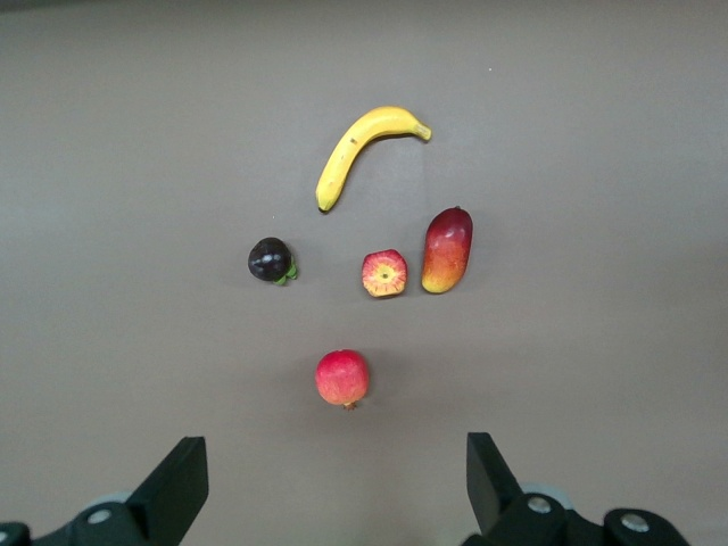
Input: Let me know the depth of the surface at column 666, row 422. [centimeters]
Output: The estimated depth of the surface at column 666, row 422 from the camera is 65.8 cm.
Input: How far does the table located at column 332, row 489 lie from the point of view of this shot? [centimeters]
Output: Seen from the camera, the table located at column 332, row 489 lies at a depth of 69.1 cm.
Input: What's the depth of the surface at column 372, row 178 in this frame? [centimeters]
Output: Looking through the camera, the surface at column 372, row 178 is about 64.3 cm away.
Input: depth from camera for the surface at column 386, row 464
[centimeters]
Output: The estimated depth of the surface at column 386, row 464 from the camera is 68.3 cm.
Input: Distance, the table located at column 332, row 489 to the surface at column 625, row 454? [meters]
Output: From the table located at column 332, row 489 to the surface at column 625, row 454 it is 0.452 m.
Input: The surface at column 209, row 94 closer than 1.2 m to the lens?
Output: yes
